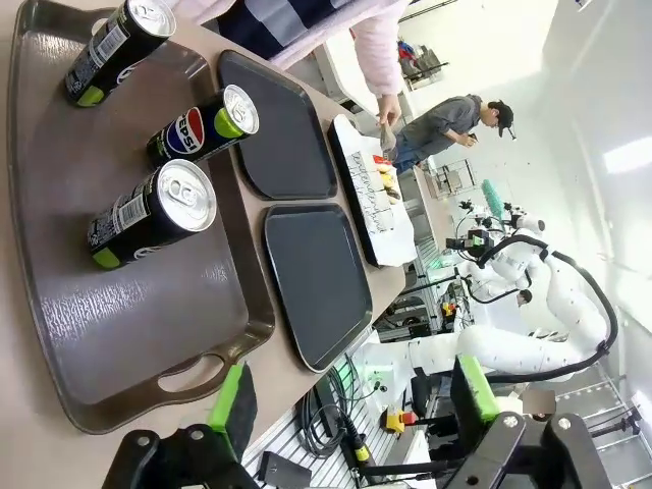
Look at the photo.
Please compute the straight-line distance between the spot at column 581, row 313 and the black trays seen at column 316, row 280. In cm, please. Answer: Roughly 72.2 cm in a straight line.
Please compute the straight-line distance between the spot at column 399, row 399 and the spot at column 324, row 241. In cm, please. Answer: Roughly 80.8 cm in a straight line.
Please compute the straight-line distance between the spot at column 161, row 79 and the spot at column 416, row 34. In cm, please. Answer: Roughly 399.8 cm in a straight line.
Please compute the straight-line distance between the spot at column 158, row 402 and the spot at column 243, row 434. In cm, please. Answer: Roughly 21.2 cm in a straight line.
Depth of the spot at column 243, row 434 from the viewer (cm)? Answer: The camera is 10.8 cm from the spot at column 243, row 434.
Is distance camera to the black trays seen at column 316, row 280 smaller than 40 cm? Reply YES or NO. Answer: NO
